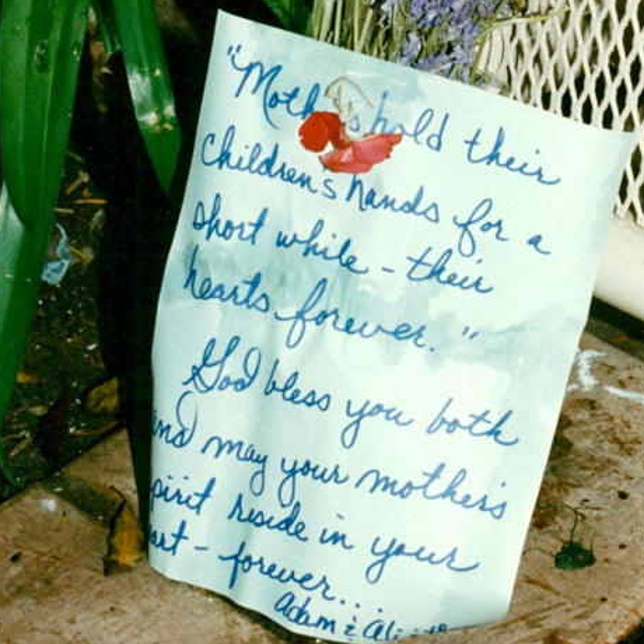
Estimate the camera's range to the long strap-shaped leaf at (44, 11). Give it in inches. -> 38.9 in
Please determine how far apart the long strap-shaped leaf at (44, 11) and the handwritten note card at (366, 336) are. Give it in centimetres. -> 21.3 cm
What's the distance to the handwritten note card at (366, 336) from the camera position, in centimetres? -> 99.0 cm
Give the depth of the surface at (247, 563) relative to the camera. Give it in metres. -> 1.042 m
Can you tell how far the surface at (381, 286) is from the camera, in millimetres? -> 982 mm
